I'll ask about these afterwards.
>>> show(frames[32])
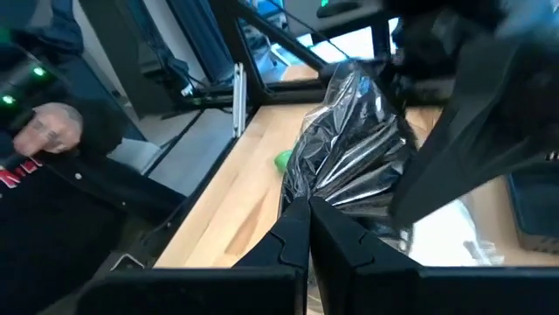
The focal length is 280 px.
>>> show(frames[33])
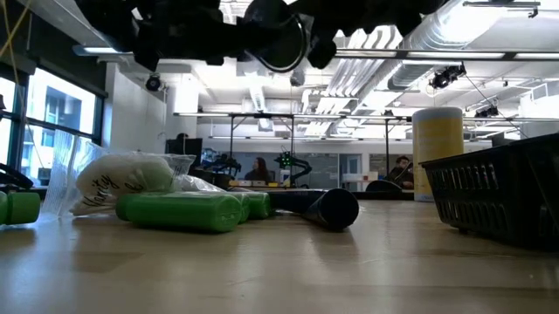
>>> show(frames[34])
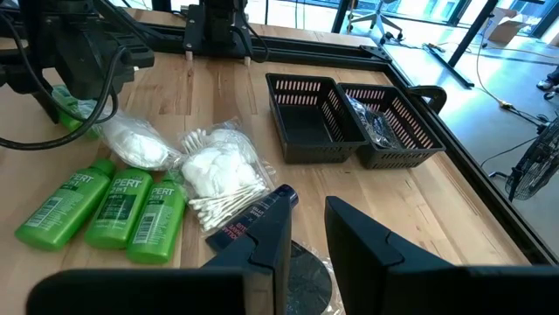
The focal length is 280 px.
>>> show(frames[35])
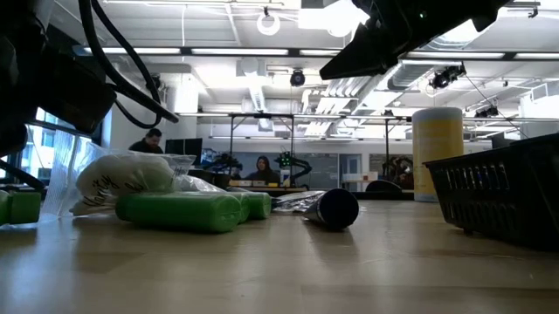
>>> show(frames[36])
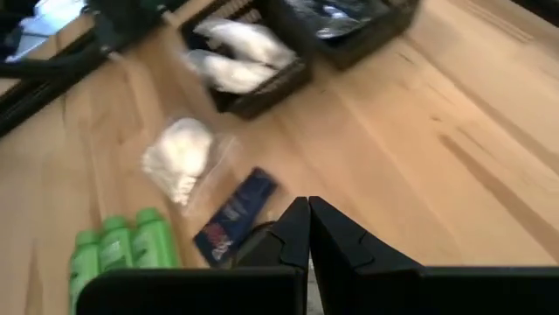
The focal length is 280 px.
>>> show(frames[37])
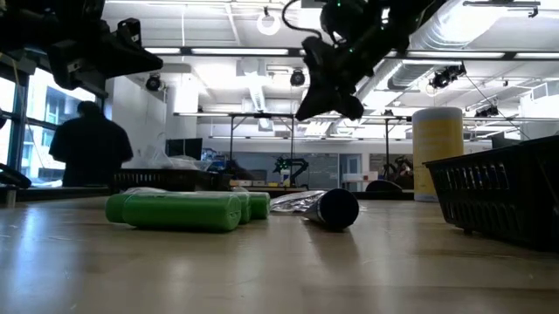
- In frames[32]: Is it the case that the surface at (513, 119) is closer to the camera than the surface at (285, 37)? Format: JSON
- {"estimate": true}
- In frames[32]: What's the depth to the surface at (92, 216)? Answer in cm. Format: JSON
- {"estimate_cm": 66.8}
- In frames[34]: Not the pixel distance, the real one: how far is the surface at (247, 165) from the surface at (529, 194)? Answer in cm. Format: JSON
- {"estimate_cm": 190.8}
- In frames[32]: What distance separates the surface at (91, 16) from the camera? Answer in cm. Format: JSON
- {"estimate_cm": 227.2}
